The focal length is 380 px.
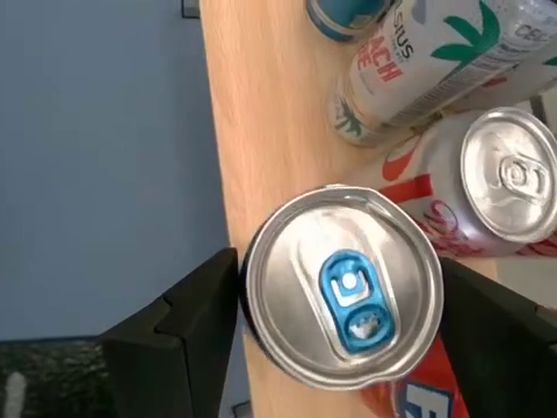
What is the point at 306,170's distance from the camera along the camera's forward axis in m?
0.25

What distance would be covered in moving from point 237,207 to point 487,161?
0.15 m

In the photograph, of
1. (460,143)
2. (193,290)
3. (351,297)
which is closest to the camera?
(193,290)

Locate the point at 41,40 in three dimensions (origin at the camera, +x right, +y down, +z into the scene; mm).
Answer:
(-225, -161, 373)

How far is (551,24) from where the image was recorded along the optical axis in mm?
125

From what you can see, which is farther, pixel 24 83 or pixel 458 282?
pixel 24 83

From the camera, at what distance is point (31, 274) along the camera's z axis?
0.34 metres

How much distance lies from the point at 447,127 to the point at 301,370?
0.11 meters

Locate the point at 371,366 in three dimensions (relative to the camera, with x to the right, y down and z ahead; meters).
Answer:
(0.027, 0.045, 0.104)

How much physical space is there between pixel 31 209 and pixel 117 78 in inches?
5.81

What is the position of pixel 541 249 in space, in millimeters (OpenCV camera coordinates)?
(130, 20, 175)

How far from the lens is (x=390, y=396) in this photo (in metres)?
0.19

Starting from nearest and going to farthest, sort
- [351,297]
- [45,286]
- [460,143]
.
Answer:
[351,297], [460,143], [45,286]

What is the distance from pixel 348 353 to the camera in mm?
105

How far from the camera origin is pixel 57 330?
13.46 inches

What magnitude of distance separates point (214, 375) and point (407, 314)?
0.06 metres

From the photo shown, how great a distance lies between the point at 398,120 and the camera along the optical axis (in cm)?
20.8

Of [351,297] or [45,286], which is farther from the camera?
[45,286]

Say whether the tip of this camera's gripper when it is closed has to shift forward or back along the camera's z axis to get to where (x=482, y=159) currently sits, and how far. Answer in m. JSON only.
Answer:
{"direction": "forward", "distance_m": 0.030}

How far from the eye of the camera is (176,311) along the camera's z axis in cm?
6.9

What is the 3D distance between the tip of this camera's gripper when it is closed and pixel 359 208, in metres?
0.02

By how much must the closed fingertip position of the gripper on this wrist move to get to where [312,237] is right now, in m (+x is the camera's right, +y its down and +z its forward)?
(-0.008, -0.011, 0.004)

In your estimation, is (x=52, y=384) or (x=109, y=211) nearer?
(x=52, y=384)

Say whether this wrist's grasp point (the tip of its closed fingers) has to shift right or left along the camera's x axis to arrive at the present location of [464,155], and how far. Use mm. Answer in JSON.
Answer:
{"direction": "right", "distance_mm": 52}

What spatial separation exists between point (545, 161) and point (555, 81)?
6.2 cm

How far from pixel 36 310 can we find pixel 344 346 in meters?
0.33

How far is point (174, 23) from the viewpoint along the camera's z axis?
40.5cm
